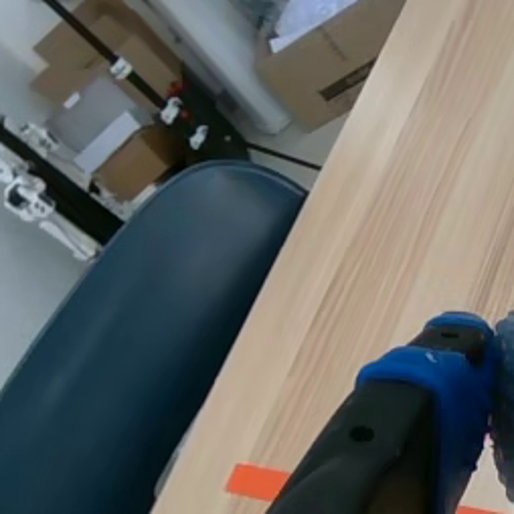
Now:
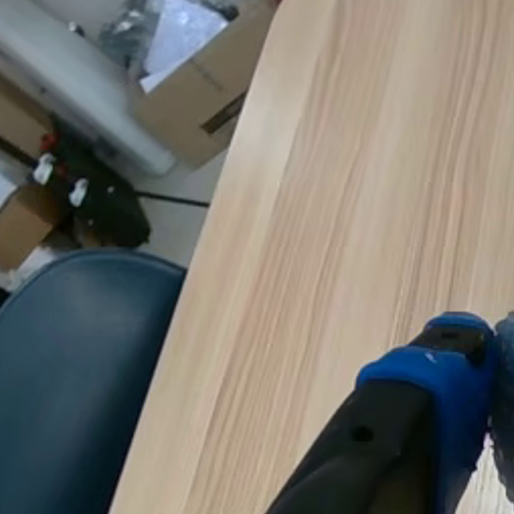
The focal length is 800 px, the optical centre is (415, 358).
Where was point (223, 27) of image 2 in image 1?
[355, 0]
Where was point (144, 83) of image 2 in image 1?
[273, 44]
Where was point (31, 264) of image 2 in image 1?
[144, 197]
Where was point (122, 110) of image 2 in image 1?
[248, 67]
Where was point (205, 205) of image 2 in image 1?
[314, 163]
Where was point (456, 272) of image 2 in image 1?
out of view
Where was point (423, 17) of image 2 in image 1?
out of view
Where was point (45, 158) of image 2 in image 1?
[173, 101]
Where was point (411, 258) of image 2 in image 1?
[513, 195]
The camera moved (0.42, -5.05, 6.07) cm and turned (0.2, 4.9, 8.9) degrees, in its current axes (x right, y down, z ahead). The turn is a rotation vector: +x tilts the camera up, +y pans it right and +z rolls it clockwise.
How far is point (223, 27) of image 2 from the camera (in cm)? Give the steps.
In image 1: (355, 0)
Lens distortion: small
Corrected for the turn = (355, 0) rotated by (-0.2, -4.9, -8.9) degrees = (231, 18)
Parallax in y = 18 − 27 = -9 px, too small to triangulate
Depth by eye ≈ 198.8 cm
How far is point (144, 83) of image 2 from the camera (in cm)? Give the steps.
In image 1: (273, 44)
Lens distortion: small
Corrected for the turn = (273, 44) rotated by (-0.2, -4.9, -8.9) degrees = (154, 72)
Parallax in y = 72 − 83 = -11 px
Pixels from centre = 72 − 358 = -286 px
Depth = (focal length × move down − pixels from centre × move ahead) / parallax = (800 × (-5.05) − (-286) × 6.07) / (-11) = (-4040 − (-1736.02)) / (-11) = -2303.98 / (-11) = 209.5 cm
